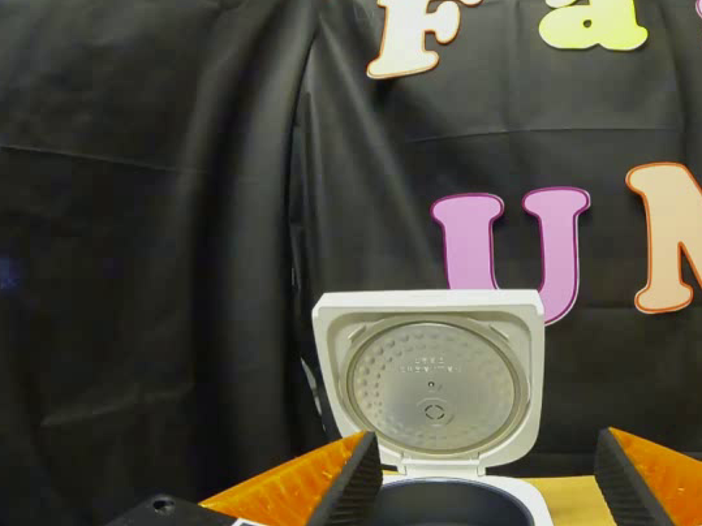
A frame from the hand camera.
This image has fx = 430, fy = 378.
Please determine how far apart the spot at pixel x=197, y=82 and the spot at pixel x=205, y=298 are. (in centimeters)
It comes to 42.4 cm.
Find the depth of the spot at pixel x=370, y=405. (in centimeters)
Around 43.9 cm.
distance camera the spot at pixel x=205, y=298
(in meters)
Around 0.689 m.
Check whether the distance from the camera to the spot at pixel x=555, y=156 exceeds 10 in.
Yes
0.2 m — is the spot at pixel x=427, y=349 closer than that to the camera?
No
